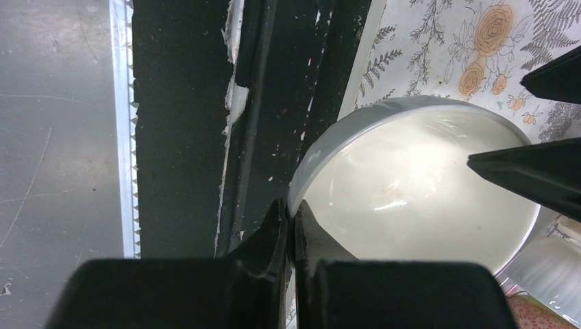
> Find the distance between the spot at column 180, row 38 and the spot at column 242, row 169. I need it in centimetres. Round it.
10 centimetres
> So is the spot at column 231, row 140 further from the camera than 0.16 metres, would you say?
yep
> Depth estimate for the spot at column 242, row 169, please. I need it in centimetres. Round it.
23 centimetres
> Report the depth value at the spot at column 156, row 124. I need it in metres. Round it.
0.19 metres
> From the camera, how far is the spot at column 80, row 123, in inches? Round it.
7 inches
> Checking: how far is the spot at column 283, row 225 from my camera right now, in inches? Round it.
4 inches
